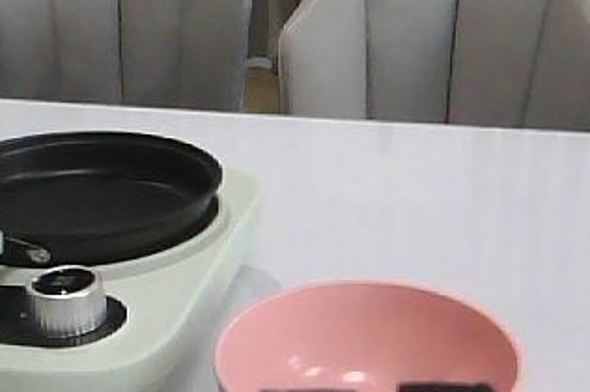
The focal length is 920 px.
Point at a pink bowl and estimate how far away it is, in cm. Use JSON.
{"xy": [366, 338], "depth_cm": 44.1}
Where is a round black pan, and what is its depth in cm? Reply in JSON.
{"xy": [81, 198], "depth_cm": 54.9}
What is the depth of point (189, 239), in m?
0.49
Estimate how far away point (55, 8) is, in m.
1.72
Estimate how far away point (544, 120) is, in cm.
127.6
